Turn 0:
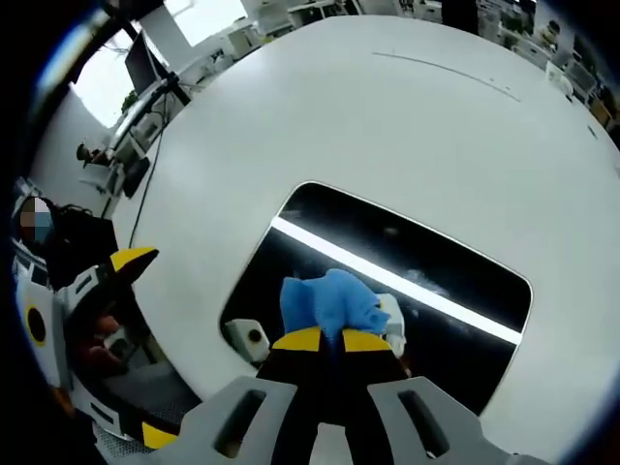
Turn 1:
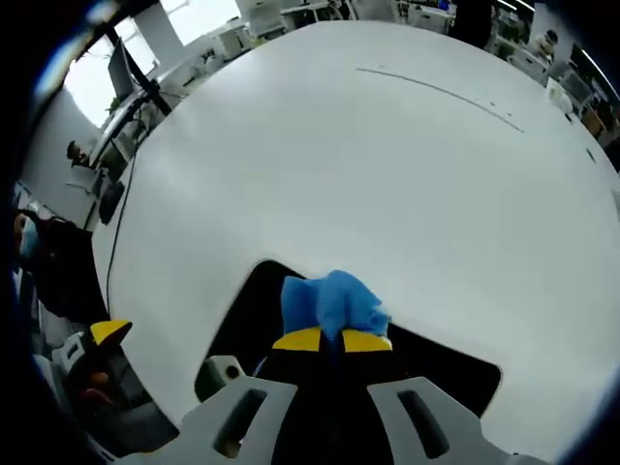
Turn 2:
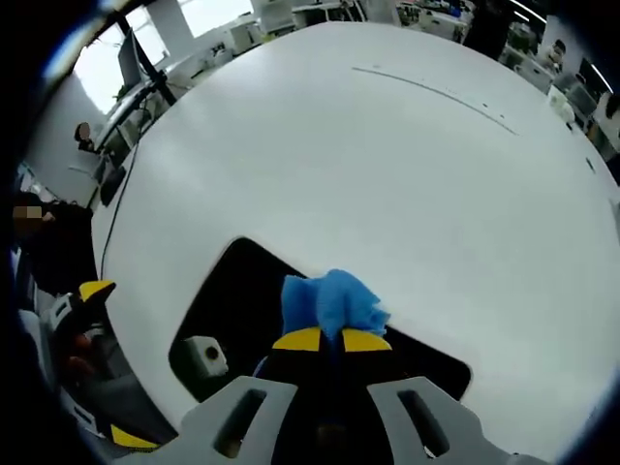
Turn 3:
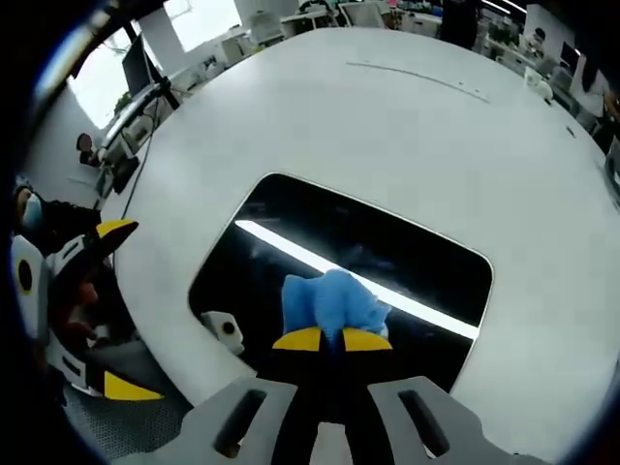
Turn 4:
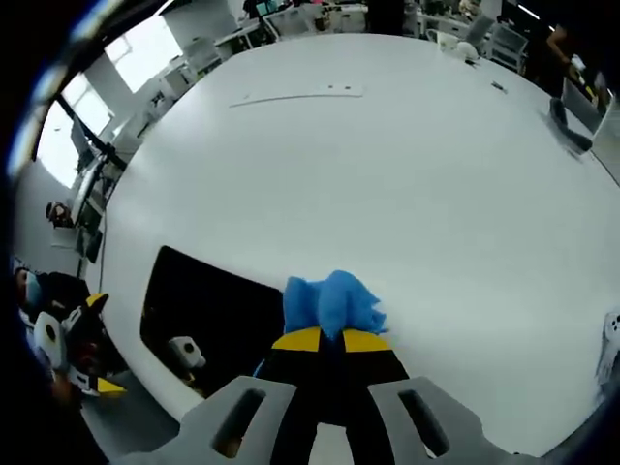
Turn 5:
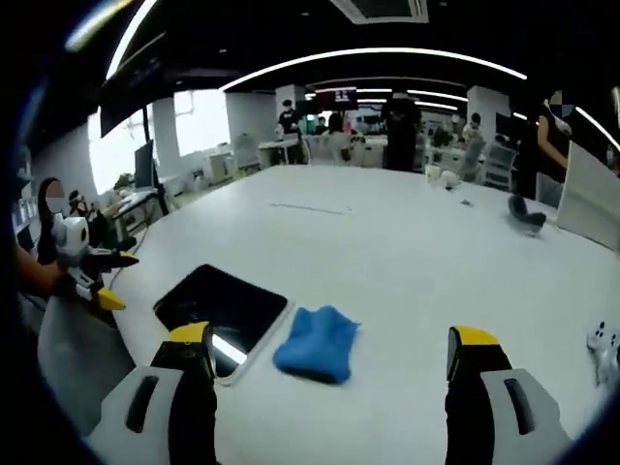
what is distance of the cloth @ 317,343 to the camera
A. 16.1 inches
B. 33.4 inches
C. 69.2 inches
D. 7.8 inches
D.

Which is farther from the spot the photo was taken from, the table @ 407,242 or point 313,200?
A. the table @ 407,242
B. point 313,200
B.

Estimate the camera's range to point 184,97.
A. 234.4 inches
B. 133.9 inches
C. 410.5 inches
B.

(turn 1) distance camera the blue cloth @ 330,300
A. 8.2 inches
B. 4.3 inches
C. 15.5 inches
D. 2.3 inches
B.

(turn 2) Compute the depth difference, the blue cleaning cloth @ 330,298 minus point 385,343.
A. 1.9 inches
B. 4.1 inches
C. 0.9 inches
C.

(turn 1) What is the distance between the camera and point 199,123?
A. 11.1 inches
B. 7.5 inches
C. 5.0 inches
A.

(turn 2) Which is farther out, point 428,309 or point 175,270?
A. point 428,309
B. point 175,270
B.

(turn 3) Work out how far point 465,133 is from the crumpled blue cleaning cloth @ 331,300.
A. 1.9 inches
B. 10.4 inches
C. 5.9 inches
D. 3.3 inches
B.

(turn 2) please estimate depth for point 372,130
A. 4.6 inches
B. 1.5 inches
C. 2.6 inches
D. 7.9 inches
D.

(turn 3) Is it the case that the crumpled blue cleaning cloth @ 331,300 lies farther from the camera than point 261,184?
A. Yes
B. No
B.

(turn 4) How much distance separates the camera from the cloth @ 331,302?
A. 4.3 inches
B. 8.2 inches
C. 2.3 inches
A.

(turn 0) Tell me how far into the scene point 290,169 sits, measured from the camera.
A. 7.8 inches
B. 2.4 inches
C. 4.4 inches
A.

